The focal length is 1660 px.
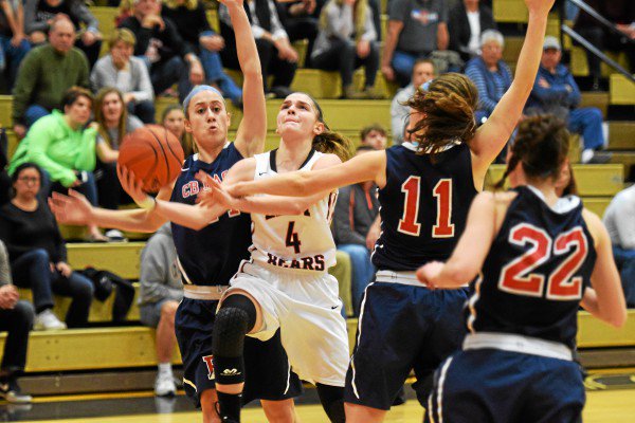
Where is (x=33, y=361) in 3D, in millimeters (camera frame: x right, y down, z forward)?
(-2179, 1148, 12710)

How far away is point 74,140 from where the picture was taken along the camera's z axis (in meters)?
14.2

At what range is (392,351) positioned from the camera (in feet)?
22.1

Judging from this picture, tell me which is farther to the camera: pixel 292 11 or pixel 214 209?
pixel 292 11

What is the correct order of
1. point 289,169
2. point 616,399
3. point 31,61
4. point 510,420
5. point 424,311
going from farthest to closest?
point 31,61
point 616,399
point 289,169
point 424,311
point 510,420

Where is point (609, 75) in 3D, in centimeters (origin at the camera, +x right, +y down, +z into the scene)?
(352, -164, 1999)

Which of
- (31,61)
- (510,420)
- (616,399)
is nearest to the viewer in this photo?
(510,420)

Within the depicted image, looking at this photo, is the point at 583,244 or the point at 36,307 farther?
the point at 36,307

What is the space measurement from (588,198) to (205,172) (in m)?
9.03

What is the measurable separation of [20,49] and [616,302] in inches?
444

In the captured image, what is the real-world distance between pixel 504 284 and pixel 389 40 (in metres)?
12.4

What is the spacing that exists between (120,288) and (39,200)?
37.8 inches

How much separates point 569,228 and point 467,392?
0.63 m

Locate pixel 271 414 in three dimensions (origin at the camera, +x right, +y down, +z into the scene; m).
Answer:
(-0.23, 1.02, 8.35)

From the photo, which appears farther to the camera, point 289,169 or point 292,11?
point 292,11

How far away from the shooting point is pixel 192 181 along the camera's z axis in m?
8.42

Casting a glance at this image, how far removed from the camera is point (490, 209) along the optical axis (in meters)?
5.33

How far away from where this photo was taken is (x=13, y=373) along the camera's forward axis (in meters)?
12.0

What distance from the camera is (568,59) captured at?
65.0 feet

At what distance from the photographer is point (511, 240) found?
533 cm

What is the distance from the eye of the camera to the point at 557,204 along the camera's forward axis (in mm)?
5474

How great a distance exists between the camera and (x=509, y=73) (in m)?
17.3

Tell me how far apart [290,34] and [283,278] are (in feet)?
33.2
